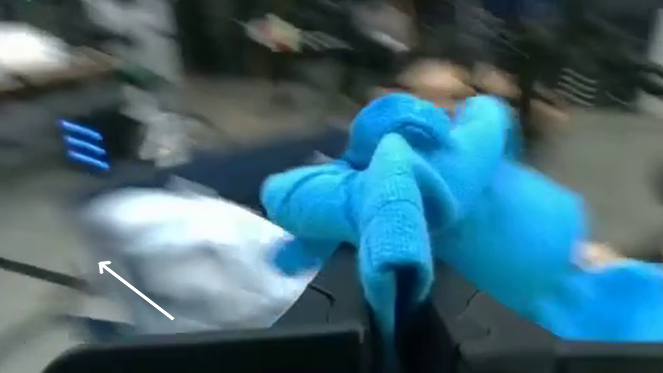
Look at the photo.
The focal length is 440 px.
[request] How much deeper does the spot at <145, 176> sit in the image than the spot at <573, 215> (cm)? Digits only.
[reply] 39.1
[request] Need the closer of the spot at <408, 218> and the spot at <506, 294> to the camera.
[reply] spot at <408, 218>
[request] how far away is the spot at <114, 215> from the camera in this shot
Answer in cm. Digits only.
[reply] 40.8
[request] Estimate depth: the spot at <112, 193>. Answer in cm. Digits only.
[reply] 45.6
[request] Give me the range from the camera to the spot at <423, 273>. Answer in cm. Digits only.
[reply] 7.3
